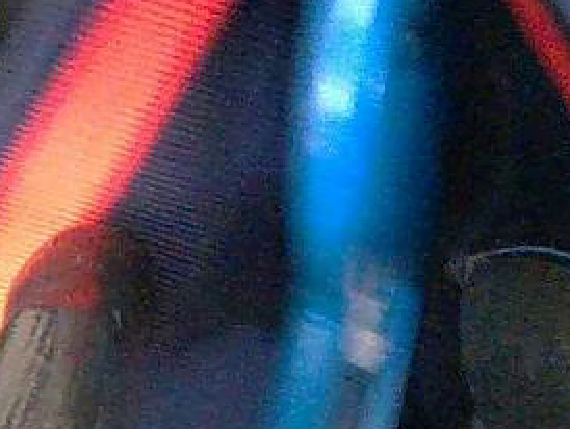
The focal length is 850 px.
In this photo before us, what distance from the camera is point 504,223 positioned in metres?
0.108

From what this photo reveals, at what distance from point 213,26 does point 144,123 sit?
0.050ft

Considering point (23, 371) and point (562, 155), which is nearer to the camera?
point (23, 371)

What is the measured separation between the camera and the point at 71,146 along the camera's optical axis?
106mm

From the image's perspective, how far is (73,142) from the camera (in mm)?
105

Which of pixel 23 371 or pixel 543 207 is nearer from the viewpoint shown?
pixel 23 371

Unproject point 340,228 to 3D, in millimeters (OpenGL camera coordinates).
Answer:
(6, -2, -102)

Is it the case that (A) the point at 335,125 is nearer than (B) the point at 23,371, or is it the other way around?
(B) the point at 23,371

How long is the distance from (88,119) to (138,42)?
1.2cm

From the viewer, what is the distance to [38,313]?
0.292 ft

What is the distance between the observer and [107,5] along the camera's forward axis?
9.2cm

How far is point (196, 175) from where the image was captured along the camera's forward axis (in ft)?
0.352

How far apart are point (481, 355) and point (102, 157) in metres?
0.051

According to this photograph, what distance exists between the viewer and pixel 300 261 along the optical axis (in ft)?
0.356

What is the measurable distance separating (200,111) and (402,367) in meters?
0.044

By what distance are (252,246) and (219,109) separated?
0.021 meters

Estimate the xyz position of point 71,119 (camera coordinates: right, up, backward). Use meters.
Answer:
(-0.027, 0.012, -0.105)

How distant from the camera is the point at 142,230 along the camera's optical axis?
10.8 centimetres

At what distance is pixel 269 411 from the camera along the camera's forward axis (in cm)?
11.3

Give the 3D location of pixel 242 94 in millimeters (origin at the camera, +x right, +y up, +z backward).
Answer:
(-5, 15, -102)
